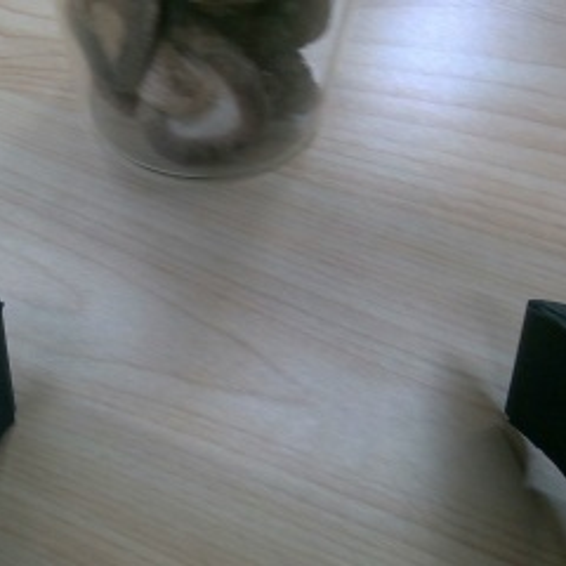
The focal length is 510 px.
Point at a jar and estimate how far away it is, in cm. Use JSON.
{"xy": [208, 67], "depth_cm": 10.1}
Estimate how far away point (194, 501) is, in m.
0.089
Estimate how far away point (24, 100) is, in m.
0.133
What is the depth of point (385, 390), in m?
0.099
